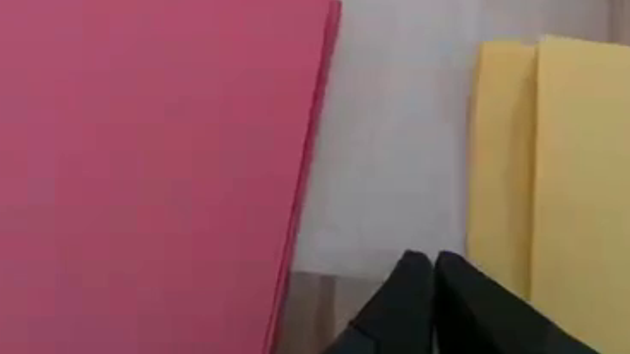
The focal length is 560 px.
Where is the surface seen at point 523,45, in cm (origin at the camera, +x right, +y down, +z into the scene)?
(4.2, -2.7, 10.8)

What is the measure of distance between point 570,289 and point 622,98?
0.04 meters

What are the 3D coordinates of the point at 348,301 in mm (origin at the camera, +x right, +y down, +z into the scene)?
(6, 23, 101)

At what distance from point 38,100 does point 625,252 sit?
0.12 m

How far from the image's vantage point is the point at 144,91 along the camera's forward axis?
11.1cm

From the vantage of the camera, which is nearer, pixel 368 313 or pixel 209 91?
pixel 368 313

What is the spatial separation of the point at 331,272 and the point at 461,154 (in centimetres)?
3.3

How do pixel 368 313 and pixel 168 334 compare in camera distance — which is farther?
pixel 168 334

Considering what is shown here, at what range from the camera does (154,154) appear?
4.26 inches

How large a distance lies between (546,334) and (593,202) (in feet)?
0.14

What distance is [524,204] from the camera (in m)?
0.10

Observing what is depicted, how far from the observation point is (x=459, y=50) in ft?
0.36

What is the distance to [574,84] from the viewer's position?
0.10 metres

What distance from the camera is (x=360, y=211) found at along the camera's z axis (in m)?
0.10

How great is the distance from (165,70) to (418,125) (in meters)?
0.05

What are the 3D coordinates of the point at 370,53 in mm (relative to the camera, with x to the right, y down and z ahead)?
(11, -25, 111)

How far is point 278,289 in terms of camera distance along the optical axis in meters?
0.10

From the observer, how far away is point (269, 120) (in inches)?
4.24

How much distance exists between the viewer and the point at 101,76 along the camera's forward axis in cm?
11.2

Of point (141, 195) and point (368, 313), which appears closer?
point (368, 313)
